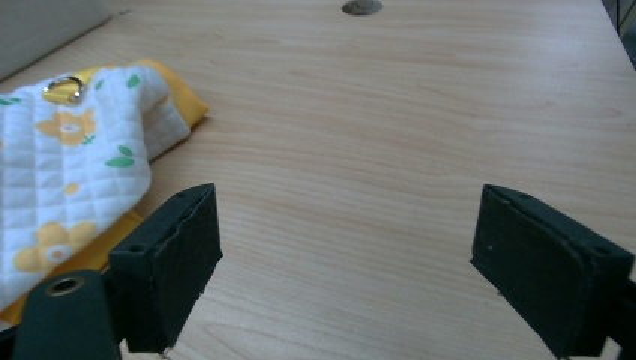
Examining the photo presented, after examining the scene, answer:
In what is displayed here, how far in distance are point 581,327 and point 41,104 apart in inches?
10.22

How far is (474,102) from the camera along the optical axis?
25.0cm

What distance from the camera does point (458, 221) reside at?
0.596ft

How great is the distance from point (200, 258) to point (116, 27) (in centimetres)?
46.2

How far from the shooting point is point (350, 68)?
0.299 metres

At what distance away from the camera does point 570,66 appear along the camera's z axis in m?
0.270

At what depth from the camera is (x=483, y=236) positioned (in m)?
0.091

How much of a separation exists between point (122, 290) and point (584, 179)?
237mm

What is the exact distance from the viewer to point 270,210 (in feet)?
0.650

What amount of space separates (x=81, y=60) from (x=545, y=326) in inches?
18.20

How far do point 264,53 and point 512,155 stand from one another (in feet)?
0.813

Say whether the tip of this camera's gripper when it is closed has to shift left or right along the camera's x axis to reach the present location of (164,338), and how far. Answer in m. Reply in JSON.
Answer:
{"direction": "left", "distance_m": 0.040}

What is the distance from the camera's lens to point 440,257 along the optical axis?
0.168 metres

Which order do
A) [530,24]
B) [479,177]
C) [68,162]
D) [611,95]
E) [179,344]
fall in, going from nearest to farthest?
[179,344] < [68,162] < [479,177] < [611,95] < [530,24]

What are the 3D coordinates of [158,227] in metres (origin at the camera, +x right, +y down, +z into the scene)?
(-0.035, 0.011, 0.072)

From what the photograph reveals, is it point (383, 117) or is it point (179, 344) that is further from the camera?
point (383, 117)

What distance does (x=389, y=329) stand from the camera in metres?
0.147

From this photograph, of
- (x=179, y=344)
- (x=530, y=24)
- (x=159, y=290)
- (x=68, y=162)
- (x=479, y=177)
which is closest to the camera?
(x=159, y=290)

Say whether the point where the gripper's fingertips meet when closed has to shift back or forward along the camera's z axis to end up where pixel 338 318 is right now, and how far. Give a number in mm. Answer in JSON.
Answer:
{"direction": "forward", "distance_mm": 40}

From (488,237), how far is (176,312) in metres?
0.081

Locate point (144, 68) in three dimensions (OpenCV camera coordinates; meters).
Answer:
(-0.116, -0.075, 0.219)

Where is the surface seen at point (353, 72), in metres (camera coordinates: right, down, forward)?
(0.032, -0.096, 0.294)

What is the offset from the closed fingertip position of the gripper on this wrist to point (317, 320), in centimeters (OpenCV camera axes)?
(-0.9, 6.0, 4.1)

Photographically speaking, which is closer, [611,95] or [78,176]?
[78,176]

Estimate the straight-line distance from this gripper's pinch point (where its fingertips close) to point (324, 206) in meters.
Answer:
0.085

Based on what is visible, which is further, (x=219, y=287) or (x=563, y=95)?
(x=563, y=95)

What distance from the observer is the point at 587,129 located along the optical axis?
0.220m
